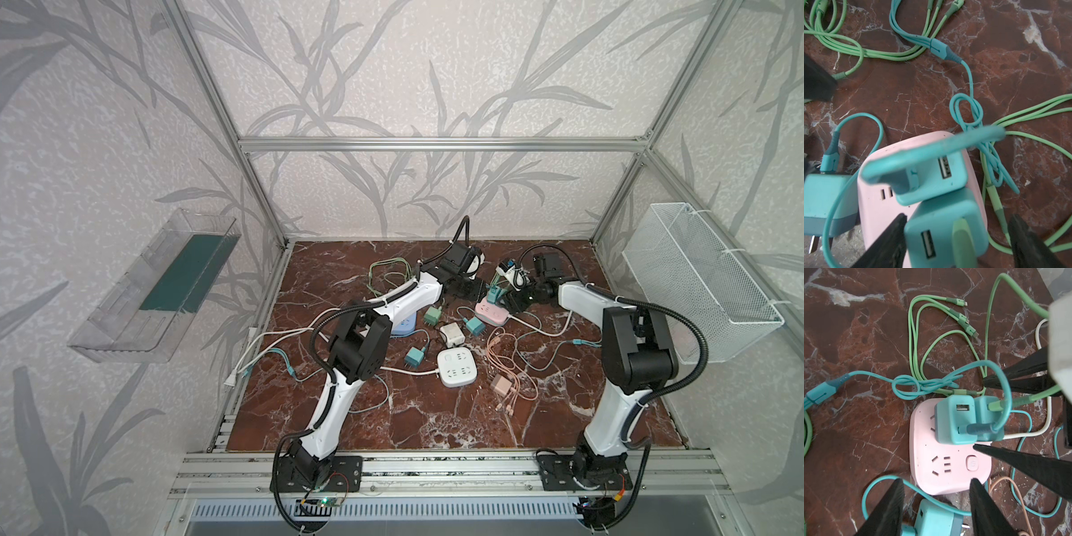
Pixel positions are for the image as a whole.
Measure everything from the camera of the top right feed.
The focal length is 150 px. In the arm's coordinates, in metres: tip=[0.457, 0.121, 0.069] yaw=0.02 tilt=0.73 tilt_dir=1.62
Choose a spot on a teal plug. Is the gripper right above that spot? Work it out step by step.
Teal plug: at (946, 231)
Going straight down, the gripper lands at: (954, 220)
Error right in the image ≈ -0.004 m
Error up in the image ≈ 0.000 m
Image right, in the arm's axes = (cos(yaw), sin(yaw)) = (cos(0.02), sin(0.02)) = (1.000, 0.020)
Image up, in the arm's axes = (-sin(yaw), cos(yaw)) = (-0.020, 1.000)
Move = error right × image right + error up × image up = -0.004 × (1.000, 0.020) + 0.000 × (-0.020, 1.000) = (-0.004, 0.000) m
New position = tip + move = (0.457, 0.121) + (-0.004, 0.000) = (0.453, 0.121) m
Distance to move = √((-0.004)² + 0.000²) = 0.004 m
Lined up (within 0.02 m)? 0.004 < 0.02, so yes
